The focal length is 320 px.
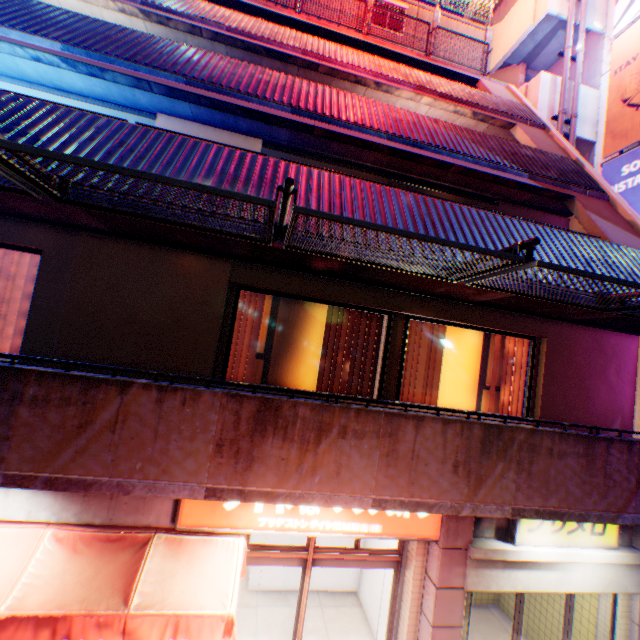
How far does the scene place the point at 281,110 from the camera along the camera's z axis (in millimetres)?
6234

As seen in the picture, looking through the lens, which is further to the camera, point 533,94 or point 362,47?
point 533,94

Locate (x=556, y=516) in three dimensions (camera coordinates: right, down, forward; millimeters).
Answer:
(3294, 2737, 4457)

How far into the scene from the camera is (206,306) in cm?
499

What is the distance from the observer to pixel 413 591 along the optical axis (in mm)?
5328

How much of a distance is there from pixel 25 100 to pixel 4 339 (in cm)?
337

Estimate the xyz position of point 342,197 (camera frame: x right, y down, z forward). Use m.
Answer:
(0.34, -1.84, 4.81)

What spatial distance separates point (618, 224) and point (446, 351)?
4.76 m

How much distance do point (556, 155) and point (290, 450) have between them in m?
10.1

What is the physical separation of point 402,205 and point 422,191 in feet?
10.4

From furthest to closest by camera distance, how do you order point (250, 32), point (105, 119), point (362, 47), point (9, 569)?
point (362, 47) → point (250, 32) → point (105, 119) → point (9, 569)

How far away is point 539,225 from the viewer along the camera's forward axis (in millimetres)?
5922

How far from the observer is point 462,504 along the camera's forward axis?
13.8 ft

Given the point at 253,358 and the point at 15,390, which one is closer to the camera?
the point at 15,390

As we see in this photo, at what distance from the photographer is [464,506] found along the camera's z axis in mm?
4211

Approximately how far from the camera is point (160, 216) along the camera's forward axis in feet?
11.7

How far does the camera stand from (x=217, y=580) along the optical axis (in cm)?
418

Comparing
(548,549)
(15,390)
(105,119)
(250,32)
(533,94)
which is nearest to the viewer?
(15,390)

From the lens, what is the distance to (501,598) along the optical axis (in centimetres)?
841

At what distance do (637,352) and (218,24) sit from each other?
40.5ft

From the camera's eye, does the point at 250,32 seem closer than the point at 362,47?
Yes

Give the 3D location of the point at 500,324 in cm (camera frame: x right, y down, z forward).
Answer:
(335, 8, 594)

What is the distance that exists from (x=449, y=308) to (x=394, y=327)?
1.07 m
